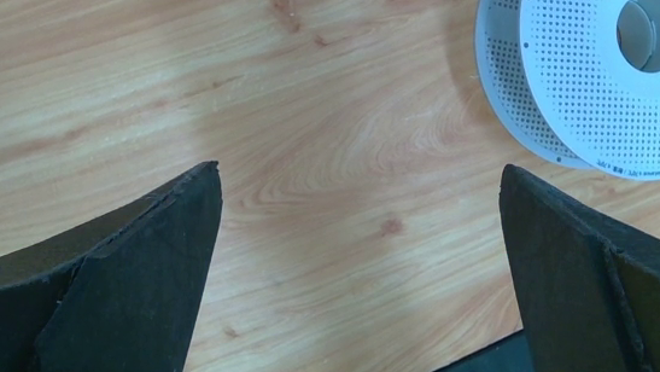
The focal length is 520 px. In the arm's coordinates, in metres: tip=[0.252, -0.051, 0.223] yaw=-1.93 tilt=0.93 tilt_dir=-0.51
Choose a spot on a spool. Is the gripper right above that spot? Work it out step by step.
Spool: pixel (577, 85)
Where the gripper would land: (296, 144)
Offset right in the image ≈ 0.173 m
Offset up in the image ≈ 0.042 m
Image right, in the arm's axes = (cos(yaw), sin(yaw)) = (cos(-1.93), sin(-1.93)) = (-0.352, -0.936)
Image up, in the arm's axes = (-sin(yaw), cos(yaw)) = (0.936, -0.352)
Move = offset right · image right + offset up · image up = 0.173 · (-0.352, -0.936) + 0.042 · (0.936, -0.352) = (-0.022, -0.177) m
Target = tip + move = (0.252, -0.051) + (-0.022, -0.177) = (0.230, -0.228) m
Distance to move = √((-0.022)² + (-0.177)²) = 0.178 m
Lined up (within 0.02 m)? 0.178 ≥ 0.02, so no
